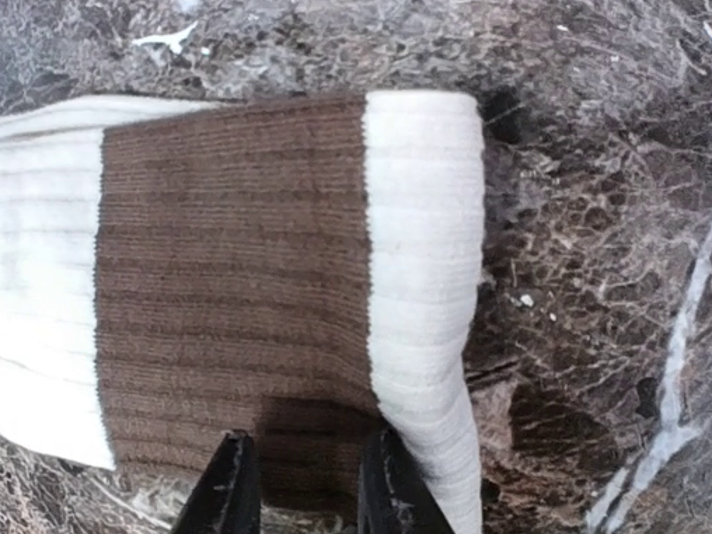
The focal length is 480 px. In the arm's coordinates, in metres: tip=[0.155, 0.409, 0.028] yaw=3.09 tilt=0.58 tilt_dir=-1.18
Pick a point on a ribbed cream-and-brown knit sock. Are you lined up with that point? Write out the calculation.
Ribbed cream-and-brown knit sock: pixel (173, 274)
Going straight down, the gripper lands at: (326, 440)
Gap right in the picture ~ -0.031 m
Gap up in the picture ~ 0.032 m
Picture right, in the arm's axes = (cos(yaw), sin(yaw)) = (cos(3.09), sin(3.09)) = (-0.999, 0.052)
Picture up, in the arm's axes = (-sin(yaw), cos(yaw)) = (-0.052, -0.999)
Move = gap right * picture right + gap up * picture up = -0.031 * (-0.999, 0.052) + 0.032 * (-0.052, -0.999) = (0.029, -0.034) m
Target = tip + move = (0.155, 0.409) + (0.029, -0.034) = (0.184, 0.375) m
Distance to move = sqrt(0.029**2 + (-0.034)**2) = 0.045 m
Lined up (within 0.02 m)? 0.045 >= 0.02, so no
